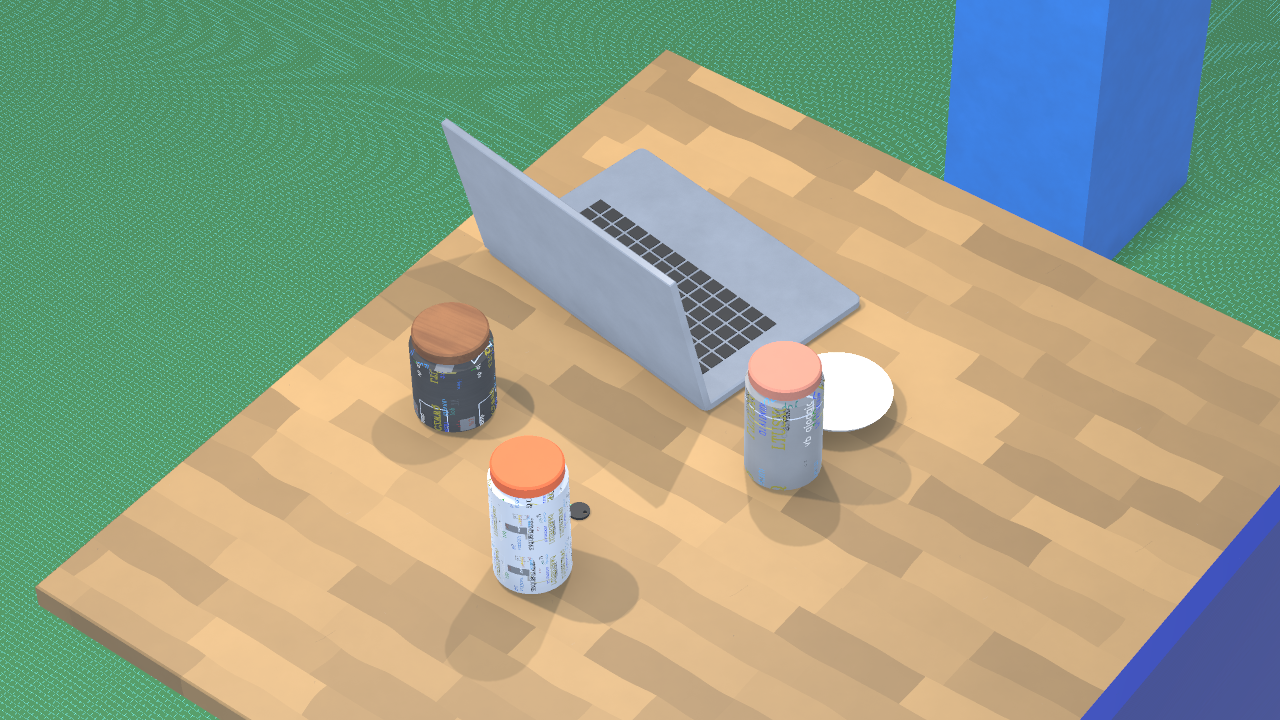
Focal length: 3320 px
- the surface at column 1065, row 510 / the jar at column 530, row 515 distance: 53 centimeters
- the surface at column 1181, row 194 depth from viewpoint: 480 centimeters
- range offset the surface at column 338, row 313 behind the surface at column 547, row 483: 161 centimeters
